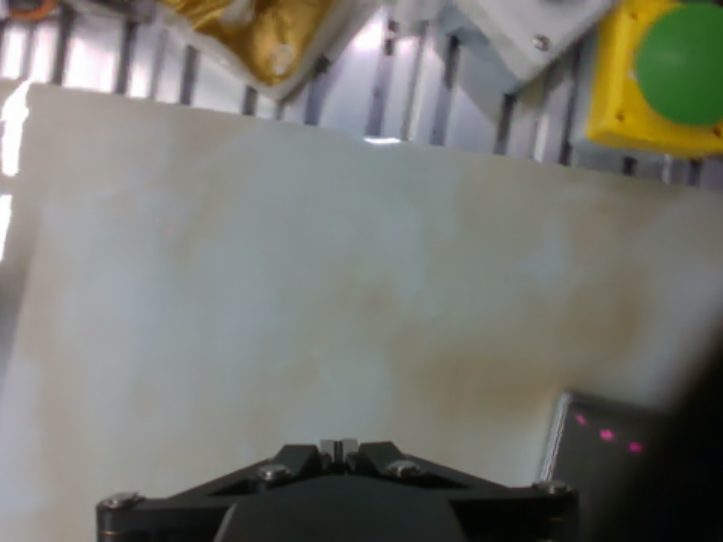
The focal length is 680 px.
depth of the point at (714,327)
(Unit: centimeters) It's about 43.0 centimeters away.
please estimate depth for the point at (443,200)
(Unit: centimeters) 42.6 centimeters.
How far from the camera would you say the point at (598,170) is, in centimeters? Roughly 42.8 centimeters.
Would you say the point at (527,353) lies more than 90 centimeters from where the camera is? No
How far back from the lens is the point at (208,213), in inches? About 16.7 inches.
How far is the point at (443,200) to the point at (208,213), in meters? Just about 0.147 meters.
